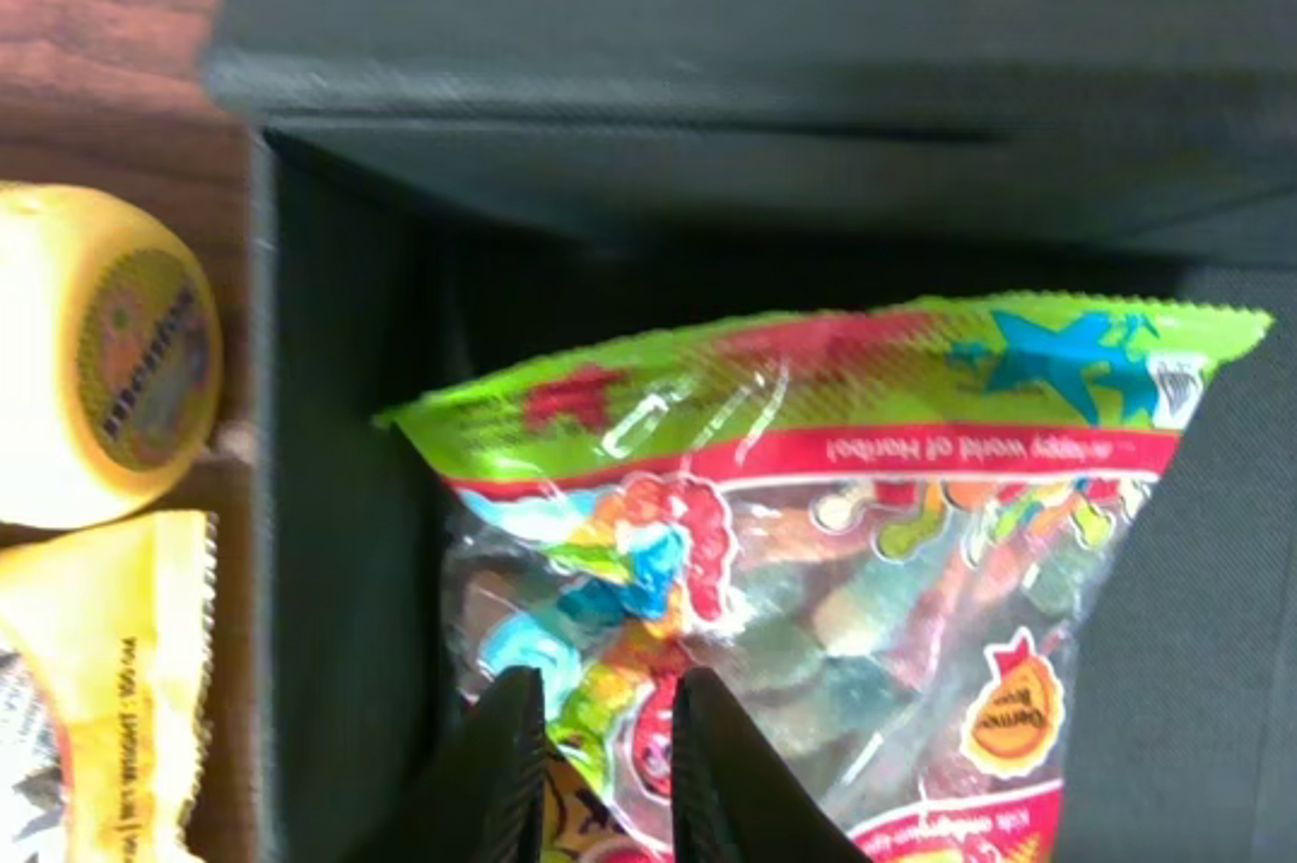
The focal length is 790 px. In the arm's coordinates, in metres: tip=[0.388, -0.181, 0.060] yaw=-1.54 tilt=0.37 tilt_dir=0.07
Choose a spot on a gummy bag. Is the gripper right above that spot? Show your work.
Gummy bag: at (883, 526)
Where the gripper would land: (599, 607)
Gap right in the picture: about 0.048 m
Gap up in the picture: about 0.016 m
Picture right, in the arm's axes = (cos(yaw), sin(yaw)) = (cos(-1.54), sin(-1.54)) = (0.031, -1.000)
Picture up, in the arm's axes = (-sin(yaw), cos(yaw)) = (1.000, 0.031)
Move = gap right * picture right + gap up * picture up = 0.048 * (0.031, -1.000) + 0.016 * (1.000, 0.031) = (0.017, -0.048) m
New position = tip + move = (0.388, -0.181) + (0.017, -0.048) = (0.405, -0.229) m
Distance to move = sqrt(0.017^2 + (-0.048)^2) = 0.051 m
Lined up (within 0.02 m)? 0.051 >= 0.02, so no
